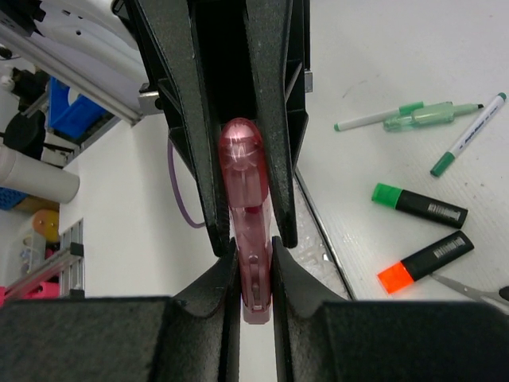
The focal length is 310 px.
Edge to edge, the marker near column 437, row 255 spans 26 millimetres.
A straight line from the pink highlighter near column 241, row 145 to the green highlighter near column 441, row 113 would be 400 millimetres long.
Between the green highlighter near column 441, row 113 and the marker near column 437, row 255, the one that lies farther from the camera is the green highlighter.
Physically, the marker near column 437, row 255 is about 103 millimetres in length.
